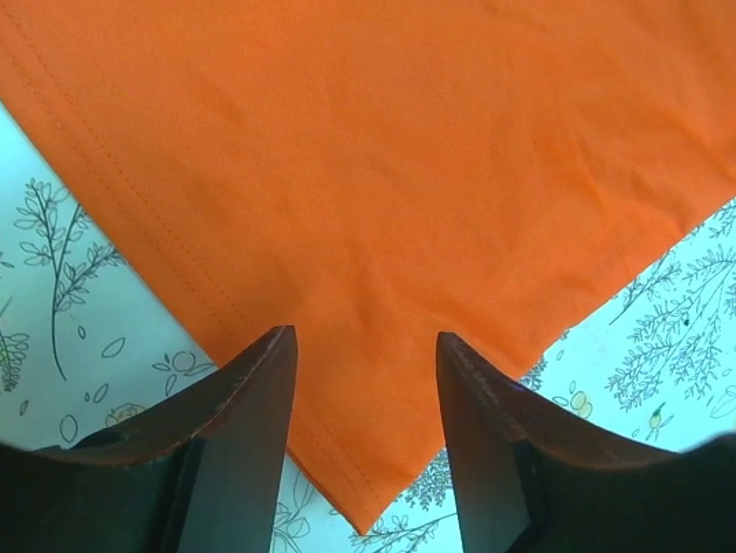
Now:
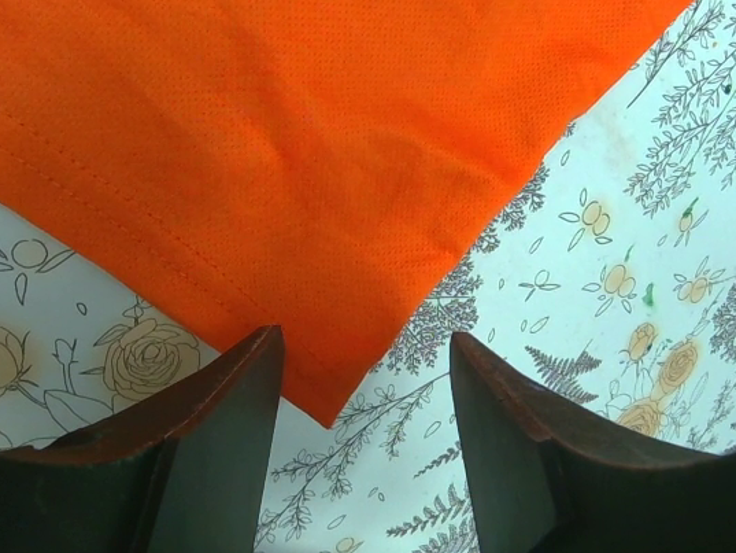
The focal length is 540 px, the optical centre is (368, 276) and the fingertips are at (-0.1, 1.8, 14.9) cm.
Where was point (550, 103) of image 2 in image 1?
[551, 315]
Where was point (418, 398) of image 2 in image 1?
[425, 533]
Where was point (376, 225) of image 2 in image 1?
[417, 382]
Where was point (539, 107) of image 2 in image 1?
[543, 317]
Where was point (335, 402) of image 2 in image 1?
[364, 509]
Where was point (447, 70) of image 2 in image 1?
[481, 283]
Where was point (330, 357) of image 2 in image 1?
[366, 469]
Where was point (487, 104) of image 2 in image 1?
[506, 310]
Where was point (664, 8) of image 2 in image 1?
[636, 261]
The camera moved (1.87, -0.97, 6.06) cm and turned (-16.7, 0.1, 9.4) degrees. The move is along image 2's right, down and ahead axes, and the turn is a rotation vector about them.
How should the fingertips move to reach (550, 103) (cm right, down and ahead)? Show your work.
Same point in image 1: (551, 315)
Lens distortion: small
Without the rotation = (551, 315) rotated by (16.7, -0.1, -9.4) degrees = (546, 125)
Disparity in y = 125 − 103 = 22 px
Pixels from centre = 125 − 276 = -151 px
Depth = (focal length × move down − pixels from centre × move ahead) / disparity = (540 × (-0.97) − (-151) × 6.06) / 22 = (-523.8 − (-915.06)) / 22 = 391.26 / 22 = 17.8 cm
Right of the camera = (x − centre x) × depth / focal length = (550 − 368) × 17.8 / 540 = 6.0 cm
Down from the camera = (y − centre y) × depth / focal length = (103 − 276) × 17.8 / 540 = -5.7 cm
From the fingertips = (right, down, depth) − fingertips = (6.0, -5.7, 17.8) − (-0.1, 1.8, 14.9) = (6.1, -7.5, 2.9) cm
Is that point where the fingertips would close? no
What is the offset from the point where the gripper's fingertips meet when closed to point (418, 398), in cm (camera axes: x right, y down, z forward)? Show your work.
Same point in image 1: (425, 533)
Lens distortion: small
Without the rotation = (425, 533) rotated by (16.7, -0.1, -9.4) degrees = (445, 349)
Disparity in y = 349 − 398 = -49 px
Pixels from centre = 349 − 276 = 73 px
Depth = (focal length × move down − pixels from centre × move ahead) / disparity = (540 × (-0.97) − 73 × 6.06) / (-49) = (-523.8 − 442.38) / (-49) = -966.18 / (-49) = 19.7 cm
Right of the camera = (x − centre x) × depth / focal length = (418 − 368) × 19.7 / 540 = 1.8 cm
Down from the camera = (y − centre y) × depth / focal length = (398 − 276) × 19.7 / 540 = 4.5 cm
From the fingertips = (right, down, depth) − fingertips = (1.8, 4.5, 19.7) − (-0.1, 1.8, 14.9) = (1.9, 2.7, 4.8) cm
Is that point where the fingertips would close? no
